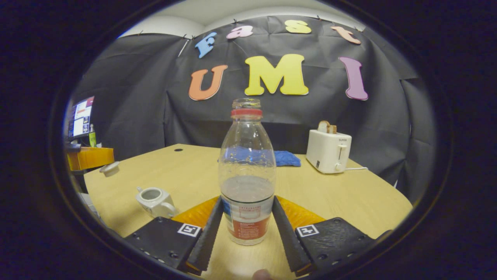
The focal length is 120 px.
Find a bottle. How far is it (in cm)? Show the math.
Location: (247, 161)
Edge pixels: (218, 170), (275, 172)
Span in the image = √((275 − 218)² + (172 − 170)²) = 57 px
Actual span ≈ 5.2 cm
Distance from the camera = focal length × actual span / span in the image = 120 × 5.2 / 57 = 10.9 cm
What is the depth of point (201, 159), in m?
0.512
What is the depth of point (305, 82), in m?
0.485
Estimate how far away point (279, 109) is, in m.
0.552
